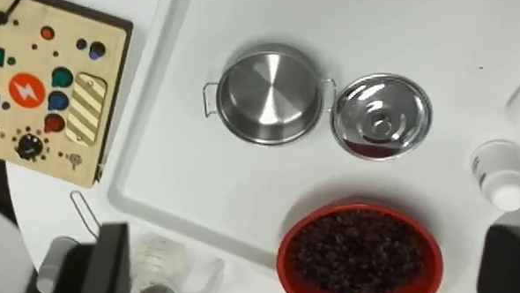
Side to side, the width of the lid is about 0.092 m.
